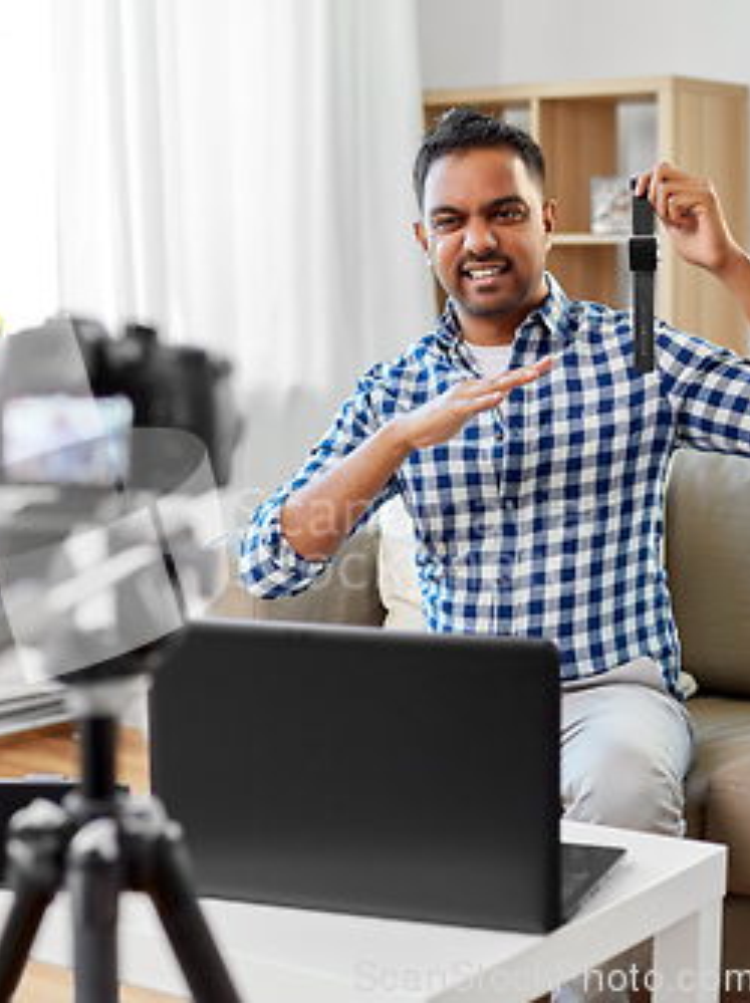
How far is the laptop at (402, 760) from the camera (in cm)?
131.5
